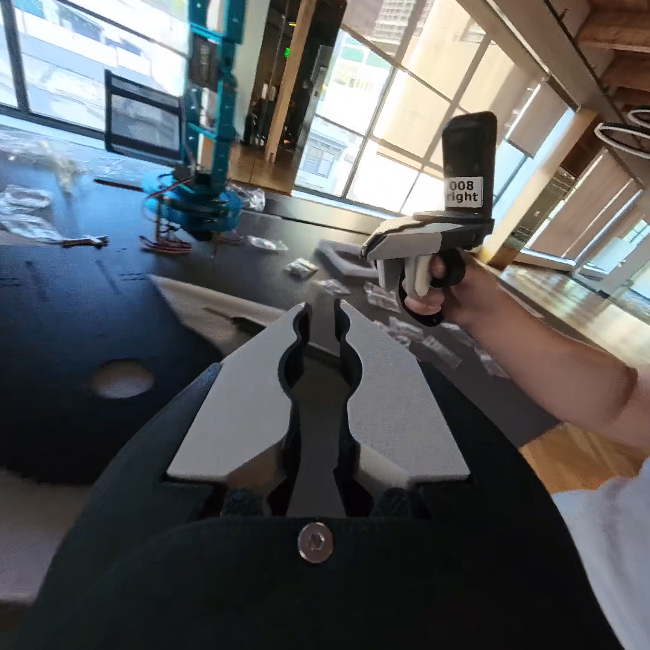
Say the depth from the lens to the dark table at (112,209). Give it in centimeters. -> about 43.4 centimeters
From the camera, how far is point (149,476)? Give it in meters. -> about 0.063 meters
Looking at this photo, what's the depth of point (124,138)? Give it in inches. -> about 77.8 inches
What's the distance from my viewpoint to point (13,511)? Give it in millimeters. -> about 152 millimeters
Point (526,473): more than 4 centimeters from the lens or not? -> yes
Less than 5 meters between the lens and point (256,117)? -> yes
